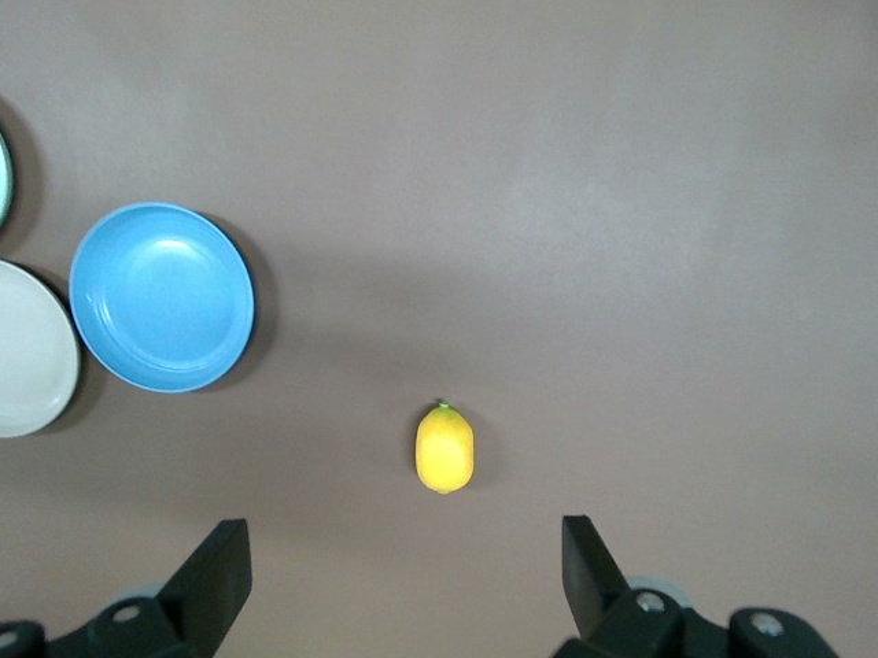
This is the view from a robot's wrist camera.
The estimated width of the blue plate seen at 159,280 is 19.4 cm.
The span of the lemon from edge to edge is 5.4 cm.
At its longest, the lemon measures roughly 8.7 cm.
